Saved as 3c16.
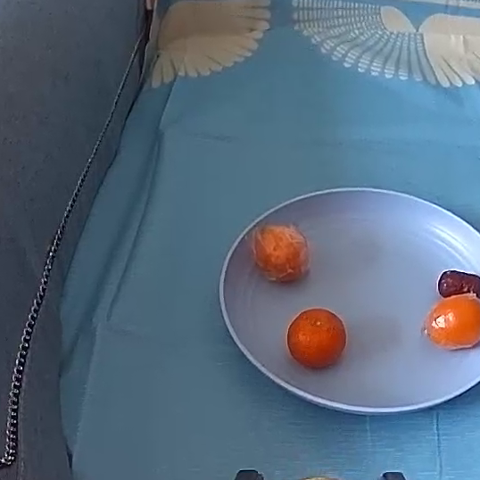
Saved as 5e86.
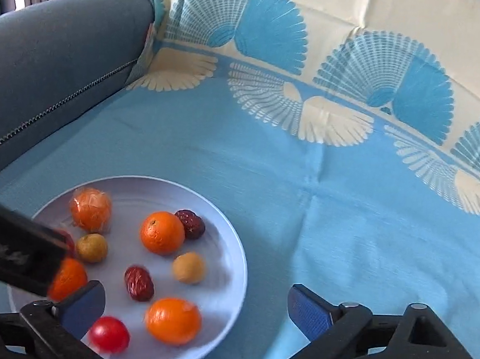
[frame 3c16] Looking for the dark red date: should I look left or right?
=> Right
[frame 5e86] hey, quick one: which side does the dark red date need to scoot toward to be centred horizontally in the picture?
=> Right
